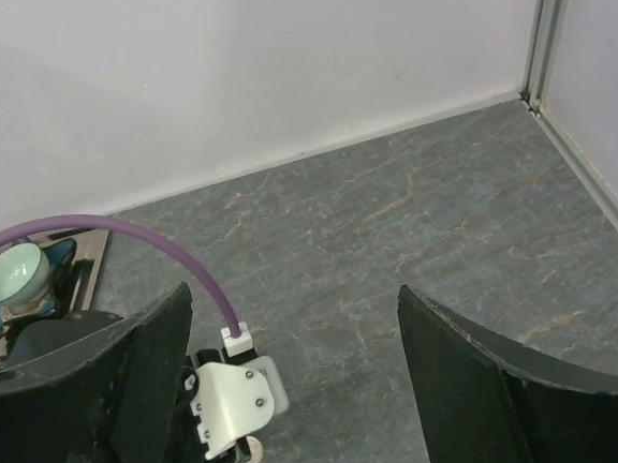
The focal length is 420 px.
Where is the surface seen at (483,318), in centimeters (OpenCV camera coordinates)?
(20.1, 10.1, 48.6)

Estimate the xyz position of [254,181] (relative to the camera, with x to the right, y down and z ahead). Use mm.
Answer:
(-94, -86, 725)

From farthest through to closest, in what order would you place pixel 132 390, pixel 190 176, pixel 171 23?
pixel 190 176 > pixel 171 23 > pixel 132 390

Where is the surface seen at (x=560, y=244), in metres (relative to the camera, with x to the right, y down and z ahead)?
(0.308, 0.017, 0.516)

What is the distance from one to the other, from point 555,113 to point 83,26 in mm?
695

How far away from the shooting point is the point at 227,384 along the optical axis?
277mm

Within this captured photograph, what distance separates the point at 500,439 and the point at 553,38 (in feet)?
2.32

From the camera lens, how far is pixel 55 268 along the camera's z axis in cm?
67.3

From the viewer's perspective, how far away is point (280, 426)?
47.2cm

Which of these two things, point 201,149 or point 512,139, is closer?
point 512,139

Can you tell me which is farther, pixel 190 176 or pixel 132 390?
pixel 190 176

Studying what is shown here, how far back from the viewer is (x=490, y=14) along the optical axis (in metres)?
0.61

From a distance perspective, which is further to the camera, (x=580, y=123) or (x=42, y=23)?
(x=580, y=123)

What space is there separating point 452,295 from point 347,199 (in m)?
0.22

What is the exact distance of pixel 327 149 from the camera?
0.72 metres

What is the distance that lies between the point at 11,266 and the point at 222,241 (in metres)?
0.36

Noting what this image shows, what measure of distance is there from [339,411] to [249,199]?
1.220 ft

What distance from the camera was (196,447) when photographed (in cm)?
29.7

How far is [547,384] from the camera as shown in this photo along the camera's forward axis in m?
0.07

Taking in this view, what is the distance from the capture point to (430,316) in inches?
4.46

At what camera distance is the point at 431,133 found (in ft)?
2.25

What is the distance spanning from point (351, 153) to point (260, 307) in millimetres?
301

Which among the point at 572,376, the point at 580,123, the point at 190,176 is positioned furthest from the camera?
the point at 190,176
